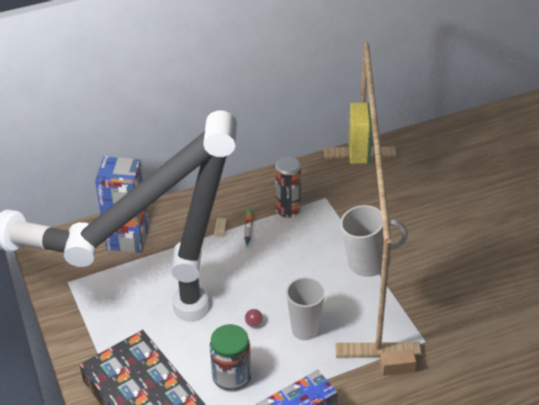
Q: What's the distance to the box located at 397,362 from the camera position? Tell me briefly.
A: Roughly 6.8ft.
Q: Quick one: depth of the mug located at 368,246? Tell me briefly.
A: 6.4ft.
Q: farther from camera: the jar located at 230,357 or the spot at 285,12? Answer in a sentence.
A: The spot at 285,12 is the farther one.
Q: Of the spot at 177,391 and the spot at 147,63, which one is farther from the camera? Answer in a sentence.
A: The farther one is the spot at 147,63.
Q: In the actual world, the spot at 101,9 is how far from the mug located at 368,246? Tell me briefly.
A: 2.5ft
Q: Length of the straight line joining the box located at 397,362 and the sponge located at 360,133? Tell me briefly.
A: Around 1.5ft, point to point.
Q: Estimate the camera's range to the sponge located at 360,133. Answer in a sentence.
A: It's roughly 7.2ft from the lens.
